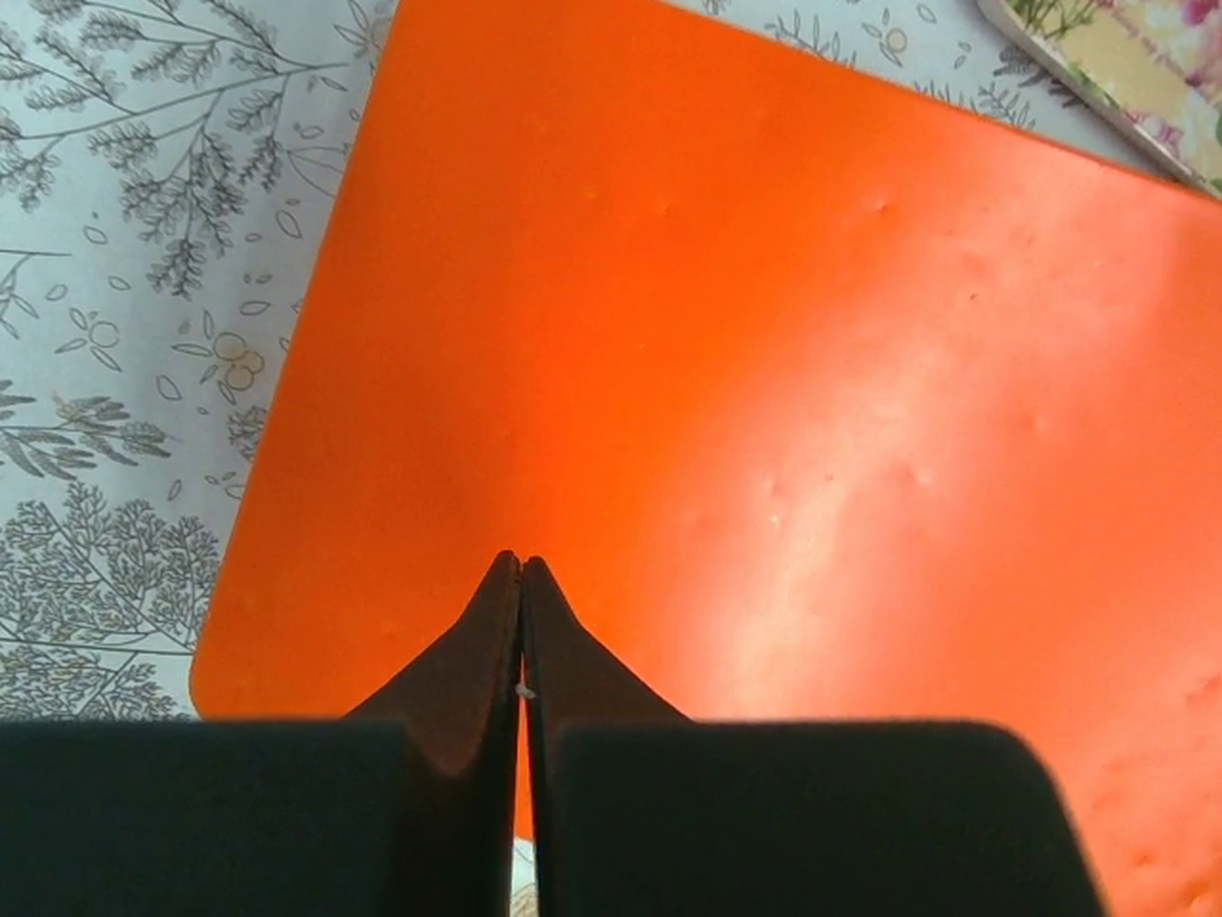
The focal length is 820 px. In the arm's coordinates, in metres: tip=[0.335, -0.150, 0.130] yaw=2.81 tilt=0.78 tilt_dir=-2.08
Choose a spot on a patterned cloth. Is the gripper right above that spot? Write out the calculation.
Patterned cloth: at (29, 176)
Where the gripper would land: (490, 520)
Gap right in the image ≈ -0.128 m
Gap up in the image ≈ 0.093 m
Image right, in the arm's axes = (cos(yaw), sin(yaw)) = (cos(2.81), sin(2.81)) = (-0.946, 0.326)
Image up, in the arm's axes = (-sin(yaw), cos(yaw)) = (-0.326, -0.946)
Move = gap right · image right + gap up · image up = -0.128 · (-0.946, 0.326) + 0.093 · (-0.326, -0.946) = (0.091, -0.130) m
Goal = tip + move = (0.335, -0.150) + (0.091, -0.130) = (0.426, -0.280) m
Length of the move = √(0.091² + (-0.130)²) = 0.159 m
Lined up (within 0.02 m)? 0.159 ≥ 0.02, so no
